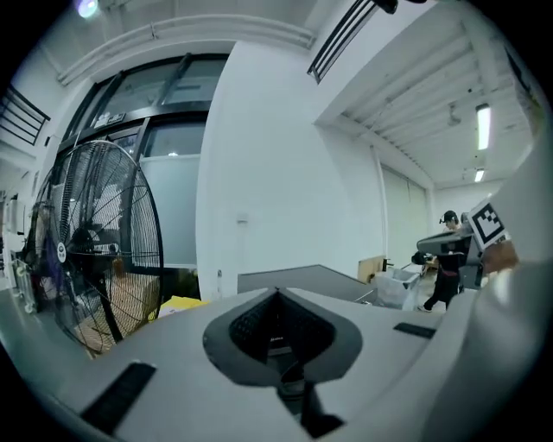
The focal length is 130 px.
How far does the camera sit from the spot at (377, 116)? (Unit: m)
Around 1.296 m.
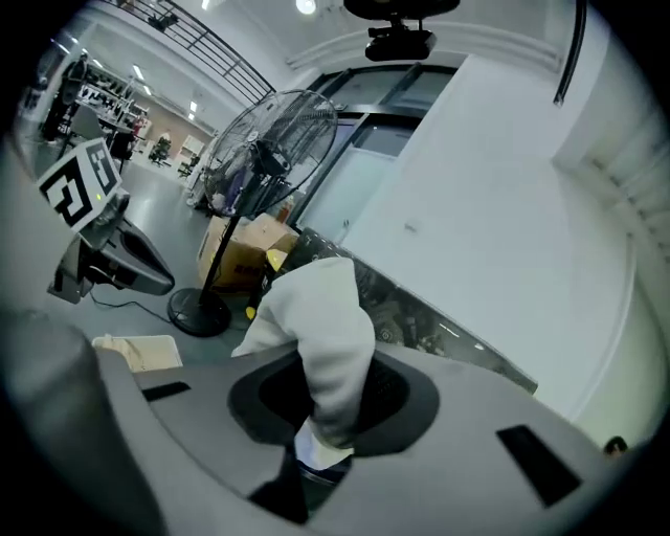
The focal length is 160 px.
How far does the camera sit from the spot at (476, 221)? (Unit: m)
Around 0.795 m.
